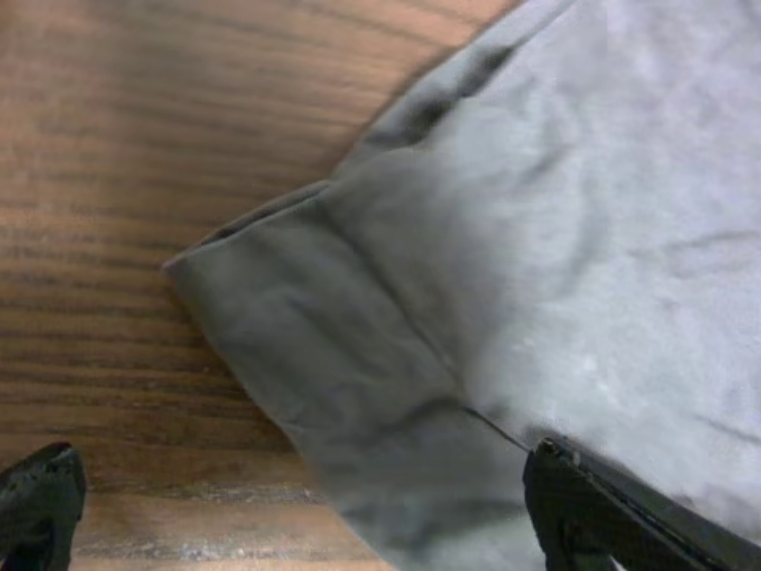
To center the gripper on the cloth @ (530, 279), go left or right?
right

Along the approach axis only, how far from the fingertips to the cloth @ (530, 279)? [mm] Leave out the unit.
65

